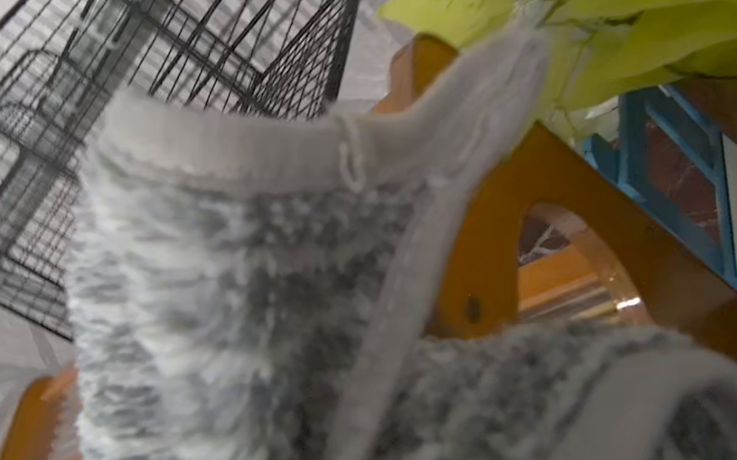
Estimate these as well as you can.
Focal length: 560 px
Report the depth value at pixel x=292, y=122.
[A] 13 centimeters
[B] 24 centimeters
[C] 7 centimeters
C
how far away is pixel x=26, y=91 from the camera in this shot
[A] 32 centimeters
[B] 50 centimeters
B
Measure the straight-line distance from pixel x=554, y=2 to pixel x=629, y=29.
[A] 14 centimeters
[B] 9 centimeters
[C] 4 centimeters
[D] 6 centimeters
C
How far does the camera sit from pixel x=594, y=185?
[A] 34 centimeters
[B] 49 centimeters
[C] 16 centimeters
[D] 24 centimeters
D
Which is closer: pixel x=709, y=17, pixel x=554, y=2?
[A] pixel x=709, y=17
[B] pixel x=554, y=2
A
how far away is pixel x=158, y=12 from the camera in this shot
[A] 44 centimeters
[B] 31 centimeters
A
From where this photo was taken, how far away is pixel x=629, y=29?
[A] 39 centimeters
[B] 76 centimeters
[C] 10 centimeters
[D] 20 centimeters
D
